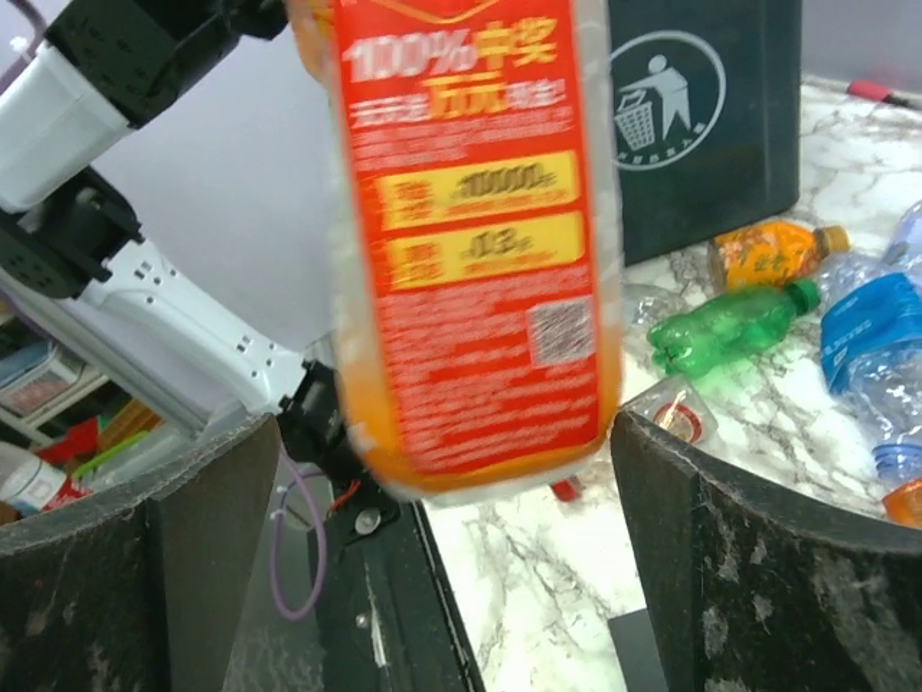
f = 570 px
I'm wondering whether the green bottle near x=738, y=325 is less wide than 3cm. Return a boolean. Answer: false
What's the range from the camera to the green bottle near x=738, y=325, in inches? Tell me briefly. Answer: In this image, the depth of the green bottle near x=738, y=325 is roughly 19.3in.
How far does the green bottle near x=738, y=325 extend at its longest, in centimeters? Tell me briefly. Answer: The longest measurement of the green bottle near x=738, y=325 is around 15.9cm.
